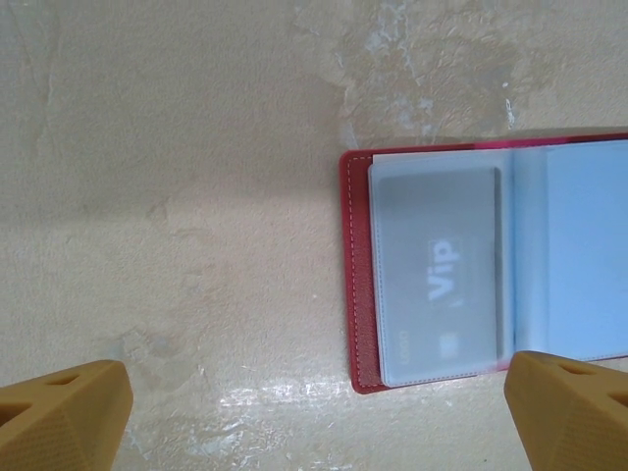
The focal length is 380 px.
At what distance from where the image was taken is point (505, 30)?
15.8 cm

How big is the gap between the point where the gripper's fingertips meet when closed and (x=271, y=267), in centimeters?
7.3

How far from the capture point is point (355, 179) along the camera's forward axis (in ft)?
0.52

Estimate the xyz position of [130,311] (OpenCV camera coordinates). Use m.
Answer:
(-0.075, 0.033, 0.159)

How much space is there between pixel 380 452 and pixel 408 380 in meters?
0.04

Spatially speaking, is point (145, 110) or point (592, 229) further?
point (592, 229)

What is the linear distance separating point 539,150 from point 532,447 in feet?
0.41

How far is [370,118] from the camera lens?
0.16 m

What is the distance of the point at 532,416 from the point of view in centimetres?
8.4

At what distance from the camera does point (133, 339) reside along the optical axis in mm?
160

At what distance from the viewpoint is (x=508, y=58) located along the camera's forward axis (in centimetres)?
15.9

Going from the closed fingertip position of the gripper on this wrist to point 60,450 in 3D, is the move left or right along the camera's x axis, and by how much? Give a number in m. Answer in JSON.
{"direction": "left", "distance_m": 0.048}

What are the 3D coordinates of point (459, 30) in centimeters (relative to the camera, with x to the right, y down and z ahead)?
(6.2, -8.3, 15.6)

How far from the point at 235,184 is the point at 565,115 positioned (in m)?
0.15

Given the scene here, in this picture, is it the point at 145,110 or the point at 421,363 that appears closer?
the point at 145,110

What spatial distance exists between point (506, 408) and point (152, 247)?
17.9 centimetres

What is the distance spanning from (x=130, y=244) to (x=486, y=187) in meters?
0.15

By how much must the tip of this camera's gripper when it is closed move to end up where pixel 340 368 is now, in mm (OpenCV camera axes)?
(13, 26, 77)

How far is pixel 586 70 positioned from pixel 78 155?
21.4cm

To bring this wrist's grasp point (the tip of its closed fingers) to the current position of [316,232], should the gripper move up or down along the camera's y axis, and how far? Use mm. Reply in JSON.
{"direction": "up", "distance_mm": 35}

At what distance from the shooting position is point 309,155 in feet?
0.52

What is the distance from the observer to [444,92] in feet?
0.52

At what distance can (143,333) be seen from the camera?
0.16 m

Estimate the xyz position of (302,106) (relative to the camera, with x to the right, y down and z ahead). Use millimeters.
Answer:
(-3, -51, 154)

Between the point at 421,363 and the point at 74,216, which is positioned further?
the point at 421,363
